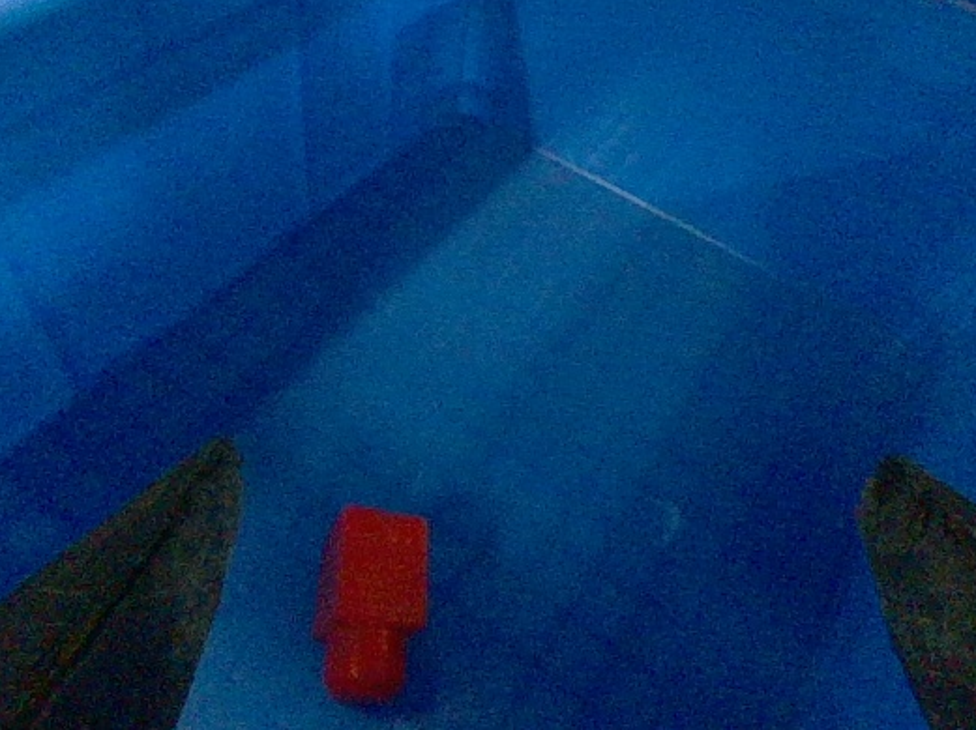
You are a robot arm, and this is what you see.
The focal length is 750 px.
Operator: Operator check: the block @ <373, 599> left or right of TCP?
Robot: Hmm, left.
Operator: Does the TCP fall short of the block @ <373, 599> after 6 cm along its heading?
Robot: Yes.
